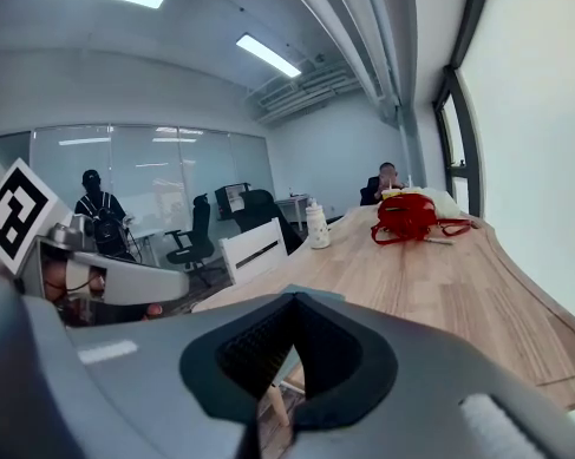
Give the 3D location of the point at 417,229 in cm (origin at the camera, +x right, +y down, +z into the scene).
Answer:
(44.1, 1.1, 52.4)

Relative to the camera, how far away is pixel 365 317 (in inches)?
2.94

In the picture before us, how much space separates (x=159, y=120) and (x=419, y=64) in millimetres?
3342

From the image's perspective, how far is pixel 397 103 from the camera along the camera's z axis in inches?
79.11

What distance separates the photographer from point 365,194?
6.216 ft

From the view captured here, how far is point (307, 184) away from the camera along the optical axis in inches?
153.71

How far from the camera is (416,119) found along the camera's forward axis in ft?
5.377

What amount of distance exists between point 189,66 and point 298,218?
370.8 centimetres

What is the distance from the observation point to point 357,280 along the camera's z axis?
420 mm

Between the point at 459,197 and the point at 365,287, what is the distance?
2246 mm

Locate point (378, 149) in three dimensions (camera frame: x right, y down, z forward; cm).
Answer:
(167.2, -144.1, 280.9)

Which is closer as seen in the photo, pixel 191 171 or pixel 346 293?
pixel 346 293

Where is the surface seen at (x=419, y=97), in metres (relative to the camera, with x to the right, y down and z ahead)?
(1.456, -1.406, 1.327)

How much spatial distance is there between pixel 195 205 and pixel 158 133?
4.367 ft

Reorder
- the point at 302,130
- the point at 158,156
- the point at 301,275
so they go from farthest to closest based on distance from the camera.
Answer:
the point at 302,130, the point at 158,156, the point at 301,275

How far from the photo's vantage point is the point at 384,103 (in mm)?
1966

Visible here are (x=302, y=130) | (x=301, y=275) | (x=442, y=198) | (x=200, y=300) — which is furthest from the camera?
(x=302, y=130)

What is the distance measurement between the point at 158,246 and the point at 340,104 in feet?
13.239

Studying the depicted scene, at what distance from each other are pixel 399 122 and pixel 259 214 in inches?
106.44

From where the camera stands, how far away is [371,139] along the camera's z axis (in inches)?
111.34

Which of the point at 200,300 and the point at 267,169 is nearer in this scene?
the point at 200,300

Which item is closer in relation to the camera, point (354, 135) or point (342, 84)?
point (342, 84)

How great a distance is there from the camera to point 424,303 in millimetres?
273
